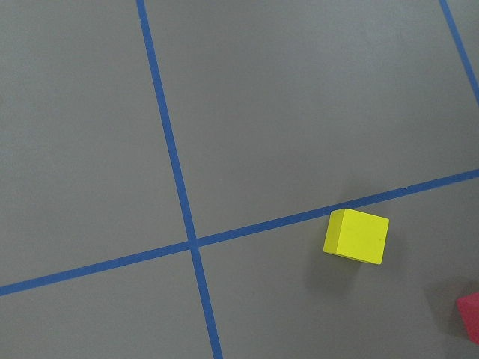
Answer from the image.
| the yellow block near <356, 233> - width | 6.2 centimeters. |
